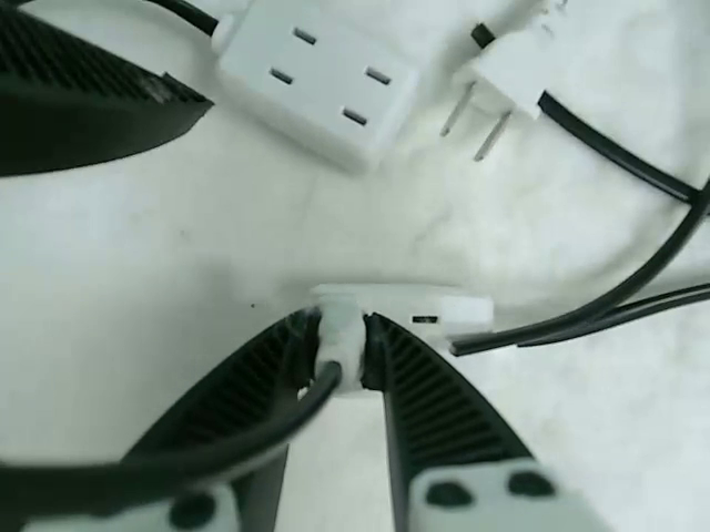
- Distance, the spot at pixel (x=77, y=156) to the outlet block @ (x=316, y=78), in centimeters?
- 6.4 centimeters.
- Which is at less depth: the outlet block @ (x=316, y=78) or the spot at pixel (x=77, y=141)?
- The spot at pixel (x=77, y=141).
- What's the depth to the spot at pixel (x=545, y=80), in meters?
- 0.141 meters.
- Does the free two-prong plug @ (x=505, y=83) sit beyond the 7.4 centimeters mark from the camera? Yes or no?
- Yes.
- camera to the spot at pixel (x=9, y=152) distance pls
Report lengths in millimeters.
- 79 millimeters.
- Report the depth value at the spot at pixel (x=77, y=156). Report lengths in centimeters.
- 9.0 centimeters.
